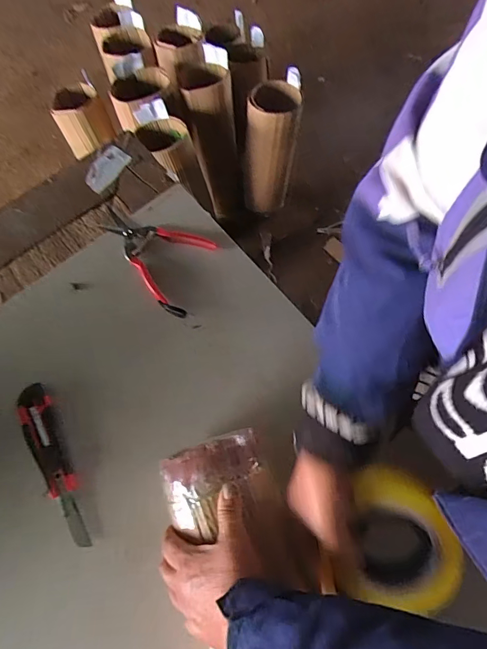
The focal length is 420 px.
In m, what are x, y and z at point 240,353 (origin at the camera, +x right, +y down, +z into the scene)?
(-0.005, 0.040, 0.575)

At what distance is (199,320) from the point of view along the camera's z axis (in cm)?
58.4

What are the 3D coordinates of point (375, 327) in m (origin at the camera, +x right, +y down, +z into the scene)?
(0.106, 0.003, 0.334)

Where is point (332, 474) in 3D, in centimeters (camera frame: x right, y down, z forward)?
(7.9, 13.4, 37.3)

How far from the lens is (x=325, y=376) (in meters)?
0.371

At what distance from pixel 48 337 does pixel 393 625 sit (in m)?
0.501

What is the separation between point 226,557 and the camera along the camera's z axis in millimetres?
362

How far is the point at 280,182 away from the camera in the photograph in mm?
1231

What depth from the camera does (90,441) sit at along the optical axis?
1.742 ft

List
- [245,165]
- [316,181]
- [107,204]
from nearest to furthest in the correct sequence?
[107,204] → [245,165] → [316,181]

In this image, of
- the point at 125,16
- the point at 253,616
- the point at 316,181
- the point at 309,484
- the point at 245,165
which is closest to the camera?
the point at 253,616

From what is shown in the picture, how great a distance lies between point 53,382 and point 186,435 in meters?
0.187

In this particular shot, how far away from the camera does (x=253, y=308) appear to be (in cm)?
58.7

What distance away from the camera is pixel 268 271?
4.495 ft

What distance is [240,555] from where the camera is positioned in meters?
0.364

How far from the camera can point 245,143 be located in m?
1.221

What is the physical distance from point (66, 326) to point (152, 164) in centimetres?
29.4

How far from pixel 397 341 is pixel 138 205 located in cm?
46.7

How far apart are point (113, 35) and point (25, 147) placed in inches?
21.55

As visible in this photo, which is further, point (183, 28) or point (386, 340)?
point (183, 28)

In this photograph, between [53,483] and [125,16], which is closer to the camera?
[53,483]

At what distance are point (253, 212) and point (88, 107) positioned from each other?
0.551 metres

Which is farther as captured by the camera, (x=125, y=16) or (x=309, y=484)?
(x=125, y=16)
